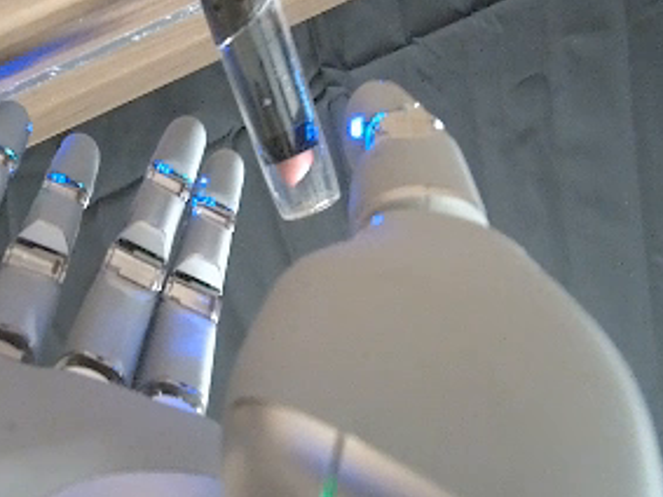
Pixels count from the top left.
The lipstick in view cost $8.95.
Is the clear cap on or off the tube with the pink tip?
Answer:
The cap is on
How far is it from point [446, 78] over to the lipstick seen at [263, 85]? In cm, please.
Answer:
59.4 cm
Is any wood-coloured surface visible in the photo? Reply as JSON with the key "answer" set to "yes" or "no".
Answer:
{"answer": "yes"}
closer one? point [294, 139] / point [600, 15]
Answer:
point [294, 139]
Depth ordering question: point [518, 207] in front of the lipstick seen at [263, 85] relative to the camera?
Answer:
no
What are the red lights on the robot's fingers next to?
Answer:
The lights on the robot's fingers are blue, not red.
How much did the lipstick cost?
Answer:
$8.95
